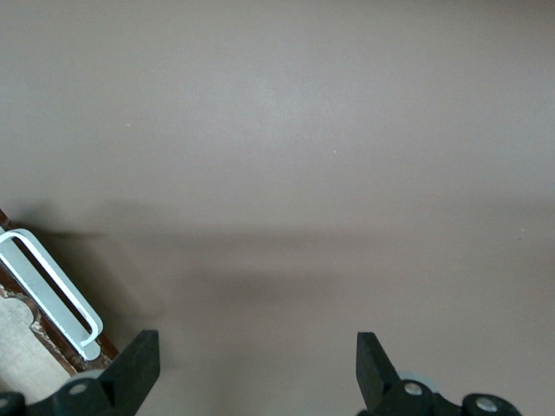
Q1. The point at x=354, y=358: more than 0.8 m from the lens or not? Write 1 for yes and 0 for no.
A1. 0

Q2. Where in the image do you see a handle, and how far from the camera (in m)? Don't guess: give None if it isn't shown.
A2. x=52, y=291, 0.438 m

